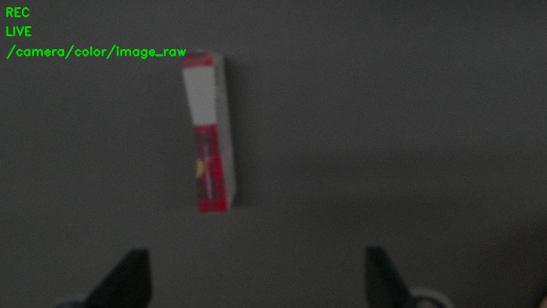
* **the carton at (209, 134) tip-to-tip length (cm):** 21
